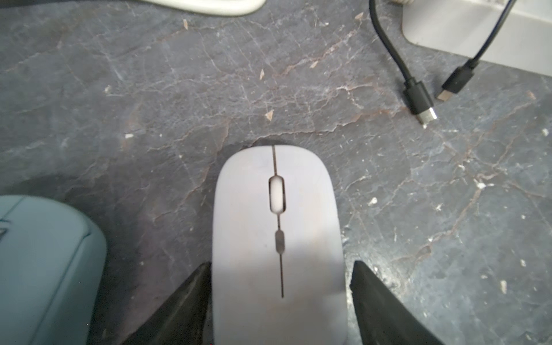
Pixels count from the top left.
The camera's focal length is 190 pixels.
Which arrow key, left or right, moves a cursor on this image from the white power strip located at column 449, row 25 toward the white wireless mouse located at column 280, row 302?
left

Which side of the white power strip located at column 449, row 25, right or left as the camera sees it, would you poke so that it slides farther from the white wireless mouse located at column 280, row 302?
left

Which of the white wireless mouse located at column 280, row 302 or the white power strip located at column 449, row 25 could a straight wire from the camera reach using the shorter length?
the white wireless mouse

